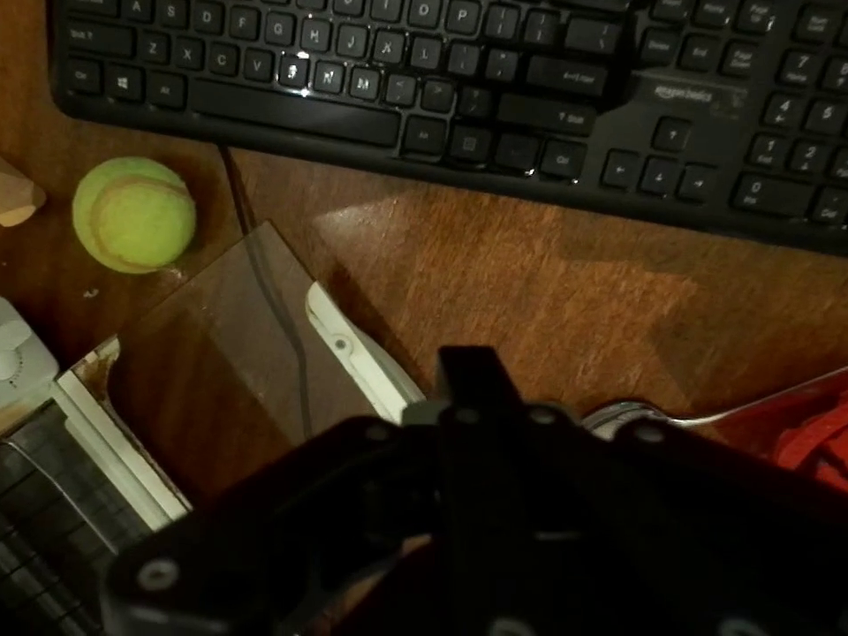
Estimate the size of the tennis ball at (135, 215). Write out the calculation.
Real span: about 6.2 cm
Endpoints: (73, 215), (195, 215)
Span in the image = 195 - 73 = 122 px
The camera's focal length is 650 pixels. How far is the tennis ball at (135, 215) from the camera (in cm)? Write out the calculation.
Depth = focal length * real span / span in the image = 650 * 6.2 / 122 = 33.0 cm
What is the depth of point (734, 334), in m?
0.356
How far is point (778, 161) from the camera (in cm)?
31.3
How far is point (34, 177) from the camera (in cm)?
39.3
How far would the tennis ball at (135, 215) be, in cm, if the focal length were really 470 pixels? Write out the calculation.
Depth = focal length * real span / span in the image = 470 * 6.2 / 122 = 23.9 cm
